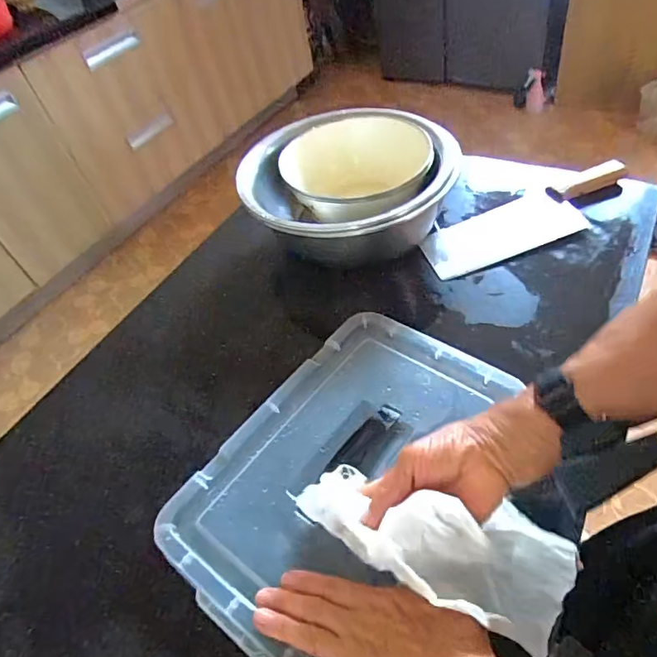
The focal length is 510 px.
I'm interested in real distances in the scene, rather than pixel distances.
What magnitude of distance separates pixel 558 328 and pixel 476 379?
0.415 feet

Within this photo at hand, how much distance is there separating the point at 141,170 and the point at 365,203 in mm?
1690

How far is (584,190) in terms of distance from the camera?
693mm

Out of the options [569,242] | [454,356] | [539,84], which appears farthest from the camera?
[539,84]

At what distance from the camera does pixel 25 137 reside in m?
1.702

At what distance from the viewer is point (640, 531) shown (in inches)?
11.52

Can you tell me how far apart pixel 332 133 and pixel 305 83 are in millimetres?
2089

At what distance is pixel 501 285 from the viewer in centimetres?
61.0

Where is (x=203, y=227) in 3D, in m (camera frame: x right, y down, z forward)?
(-0.500, -0.416, 2.198)

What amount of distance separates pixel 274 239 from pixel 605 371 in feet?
1.523

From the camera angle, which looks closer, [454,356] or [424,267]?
[454,356]

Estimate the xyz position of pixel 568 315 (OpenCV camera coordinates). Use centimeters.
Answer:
(28.1, -1.5, 56.1)

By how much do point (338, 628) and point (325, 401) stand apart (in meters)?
0.212

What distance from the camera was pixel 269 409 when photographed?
1.748 feet

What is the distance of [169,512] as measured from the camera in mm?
482

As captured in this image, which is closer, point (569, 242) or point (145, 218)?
point (569, 242)

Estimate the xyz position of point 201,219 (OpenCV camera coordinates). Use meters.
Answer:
(-0.503, -0.447, 2.183)

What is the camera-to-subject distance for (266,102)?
8.141 ft

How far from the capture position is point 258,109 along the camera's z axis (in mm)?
2437

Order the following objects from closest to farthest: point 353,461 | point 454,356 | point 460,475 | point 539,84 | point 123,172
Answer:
point 460,475, point 353,461, point 454,356, point 123,172, point 539,84

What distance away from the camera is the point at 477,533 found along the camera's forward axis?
344mm

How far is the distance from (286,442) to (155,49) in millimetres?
1851

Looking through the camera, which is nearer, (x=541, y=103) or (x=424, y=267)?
(x=424, y=267)
